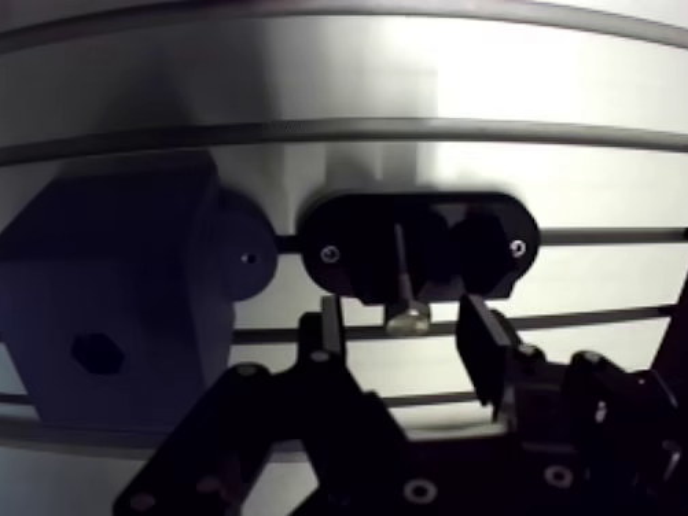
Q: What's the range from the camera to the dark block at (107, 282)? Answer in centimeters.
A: about 14.7 cm
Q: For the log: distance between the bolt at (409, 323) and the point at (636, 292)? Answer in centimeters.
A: about 15.5 cm
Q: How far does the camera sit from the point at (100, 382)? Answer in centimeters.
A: about 16.7 cm
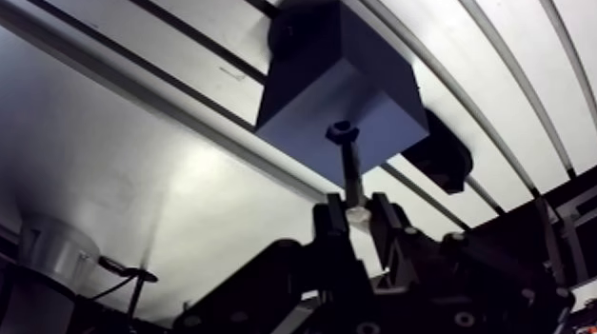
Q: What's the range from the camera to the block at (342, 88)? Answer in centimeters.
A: about 18.6 cm
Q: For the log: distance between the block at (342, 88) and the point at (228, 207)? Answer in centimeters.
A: about 24.4 cm
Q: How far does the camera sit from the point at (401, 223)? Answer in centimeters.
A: about 14.8 cm
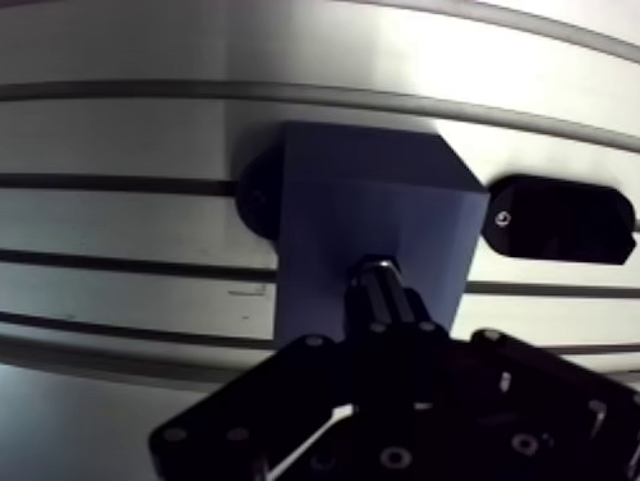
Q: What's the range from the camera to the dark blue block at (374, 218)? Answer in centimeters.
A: about 17.2 cm
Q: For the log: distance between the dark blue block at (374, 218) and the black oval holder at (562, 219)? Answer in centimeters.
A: about 11.4 cm
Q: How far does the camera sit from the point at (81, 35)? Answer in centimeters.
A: about 19.6 cm
